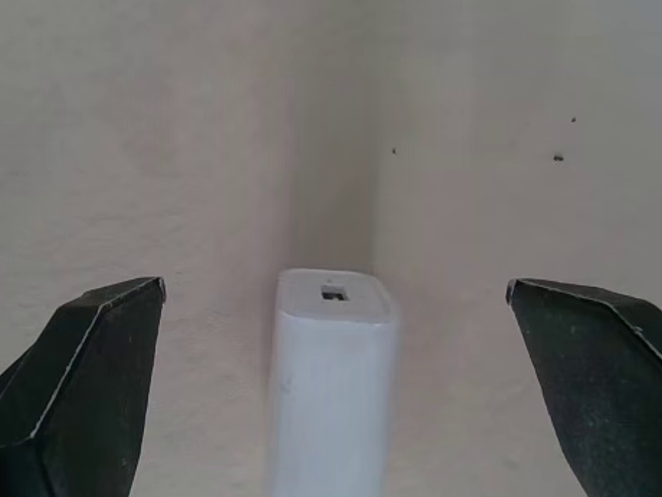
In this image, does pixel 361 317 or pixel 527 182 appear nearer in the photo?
pixel 361 317

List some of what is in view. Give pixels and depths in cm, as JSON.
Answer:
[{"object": "white charger", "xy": [334, 389], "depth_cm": 11.0}]

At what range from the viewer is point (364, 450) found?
121 mm

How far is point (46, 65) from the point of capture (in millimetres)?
127

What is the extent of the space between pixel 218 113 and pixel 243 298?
46mm

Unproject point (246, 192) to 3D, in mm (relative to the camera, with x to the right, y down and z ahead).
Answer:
(-21, -14, 138)

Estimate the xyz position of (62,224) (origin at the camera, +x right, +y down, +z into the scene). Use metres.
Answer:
(-0.066, -0.006, 0.134)

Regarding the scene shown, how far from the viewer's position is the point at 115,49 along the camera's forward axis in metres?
0.128

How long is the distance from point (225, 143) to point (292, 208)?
0.075 feet

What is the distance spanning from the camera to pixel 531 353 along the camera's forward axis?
102 millimetres

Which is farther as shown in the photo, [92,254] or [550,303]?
[92,254]

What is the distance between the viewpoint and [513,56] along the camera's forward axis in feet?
0.463

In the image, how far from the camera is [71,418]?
0.207 feet

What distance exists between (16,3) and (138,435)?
103 millimetres

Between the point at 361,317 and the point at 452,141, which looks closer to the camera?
the point at 361,317

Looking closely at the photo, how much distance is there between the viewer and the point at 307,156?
5.45 inches

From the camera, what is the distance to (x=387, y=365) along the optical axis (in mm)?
107
